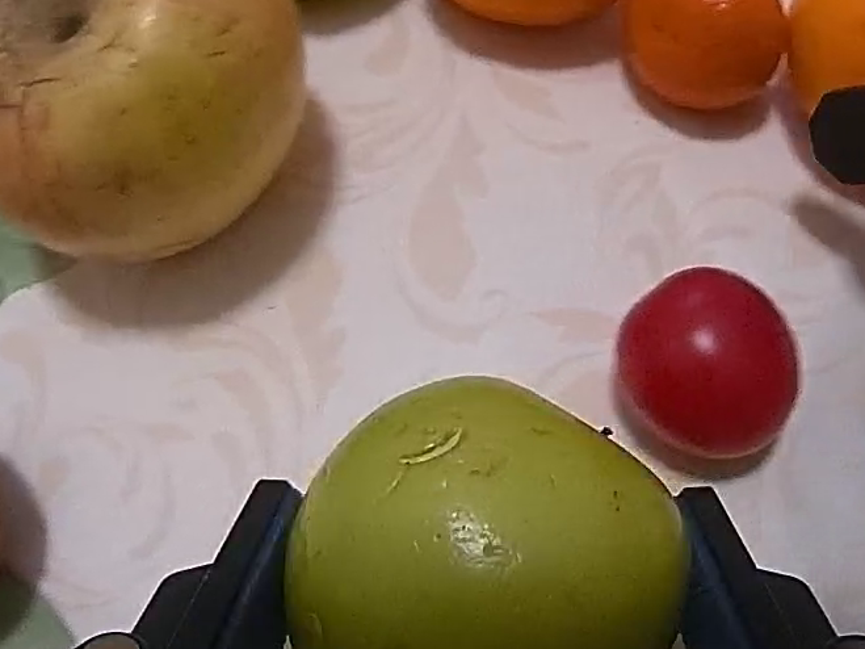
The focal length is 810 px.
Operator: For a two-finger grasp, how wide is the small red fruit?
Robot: 3.4cm
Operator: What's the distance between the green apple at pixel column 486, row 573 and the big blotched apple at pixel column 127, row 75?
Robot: 9.1cm
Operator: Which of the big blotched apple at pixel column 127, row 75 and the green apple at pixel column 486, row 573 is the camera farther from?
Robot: the big blotched apple
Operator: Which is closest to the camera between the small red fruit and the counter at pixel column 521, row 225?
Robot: the small red fruit
